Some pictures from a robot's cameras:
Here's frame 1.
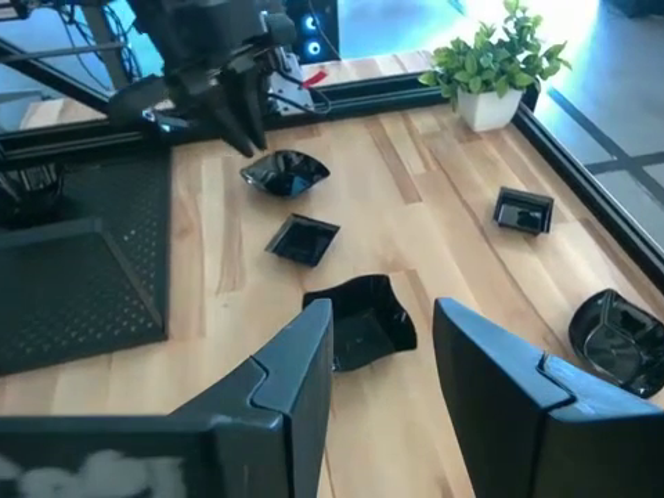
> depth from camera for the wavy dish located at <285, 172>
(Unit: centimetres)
Looking through the camera, the wavy dish located at <285, 172> is about 56.2 centimeters away.
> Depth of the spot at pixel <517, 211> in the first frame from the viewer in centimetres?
The distance from the camera to the spot at pixel <517, 211> in the first frame comes out to 50.8 centimeters.
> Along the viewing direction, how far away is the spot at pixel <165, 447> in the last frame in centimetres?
Judging by eye, the spot at pixel <165, 447> in the last frame is 3.4 centimeters from the camera.
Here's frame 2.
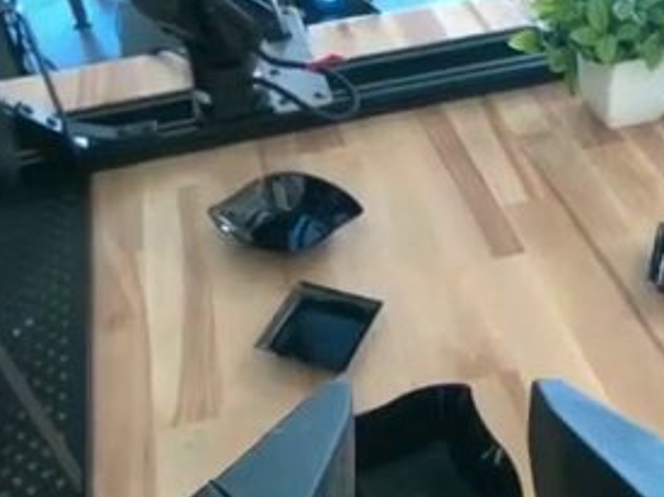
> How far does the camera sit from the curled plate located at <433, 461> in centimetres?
The camera is separated from the curled plate located at <433, 461> by 42.5 centimeters.
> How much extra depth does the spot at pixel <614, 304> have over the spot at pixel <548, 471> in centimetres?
The additional distance from the camera to the spot at pixel <614, 304>, beyond the spot at pixel <548, 471>, is 40.7 centimeters.
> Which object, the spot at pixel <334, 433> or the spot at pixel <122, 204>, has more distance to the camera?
Of the spot at pixel <334, 433> and the spot at pixel <122, 204>, the one with the larger depth is the spot at pixel <122, 204>.
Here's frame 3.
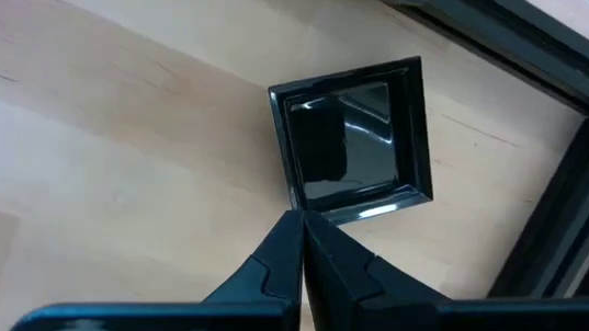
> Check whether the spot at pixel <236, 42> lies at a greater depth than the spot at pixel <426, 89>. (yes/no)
No.
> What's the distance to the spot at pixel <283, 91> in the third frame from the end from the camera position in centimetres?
Seen from the camera, the spot at pixel <283, 91> in the third frame from the end lies at a depth of 66.5 centimeters.
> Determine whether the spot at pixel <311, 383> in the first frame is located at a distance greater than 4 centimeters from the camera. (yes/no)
Yes.
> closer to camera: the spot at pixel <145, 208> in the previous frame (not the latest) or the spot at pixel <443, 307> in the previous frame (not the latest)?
Of the spot at pixel <145, 208> in the previous frame (not the latest) and the spot at pixel <443, 307> in the previous frame (not the latest), nearest the camera position is the spot at pixel <443, 307> in the previous frame (not the latest).
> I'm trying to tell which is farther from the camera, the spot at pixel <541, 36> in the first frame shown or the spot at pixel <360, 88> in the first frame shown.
Measured from the camera, the farther of the spot at pixel <541, 36> in the first frame shown and the spot at pixel <360, 88> in the first frame shown is the spot at pixel <360, 88> in the first frame shown.
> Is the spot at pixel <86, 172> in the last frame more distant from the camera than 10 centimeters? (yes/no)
Yes.
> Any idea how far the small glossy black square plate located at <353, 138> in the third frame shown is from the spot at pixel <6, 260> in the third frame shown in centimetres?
The vector from the small glossy black square plate located at <353, 138> in the third frame shown to the spot at pixel <6, 260> in the third frame shown has a length of 15.6 centimeters.
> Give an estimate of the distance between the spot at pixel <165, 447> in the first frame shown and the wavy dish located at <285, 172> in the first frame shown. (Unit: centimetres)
The straight-line distance between the spot at pixel <165, 447> in the first frame shown and the wavy dish located at <285, 172> in the first frame shown is 54.1 centimeters.
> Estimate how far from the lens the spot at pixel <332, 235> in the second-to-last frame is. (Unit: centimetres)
In camera coordinates, the spot at pixel <332, 235> in the second-to-last frame has a depth of 58.2 centimeters.
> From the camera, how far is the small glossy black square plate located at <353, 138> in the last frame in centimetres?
The depth of the small glossy black square plate located at <353, 138> in the last frame is 15.9 centimeters.
